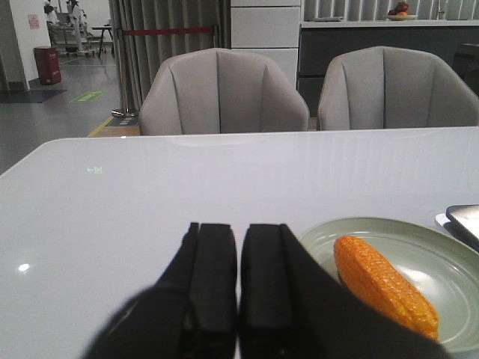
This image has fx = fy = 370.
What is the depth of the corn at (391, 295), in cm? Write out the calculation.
True size ≈ 12.1 cm
Opposite edges: (335, 244), (436, 336)
Size in pixels = √((436 - 335)² + (336 - 244)²) = 137 px
Distance from the camera = focal length · true size / size in pixels = 370 · 12.1 / 137 = 32.7 cm
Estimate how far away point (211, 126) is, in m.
1.147
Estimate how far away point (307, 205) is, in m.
0.543
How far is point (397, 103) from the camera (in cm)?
117.6
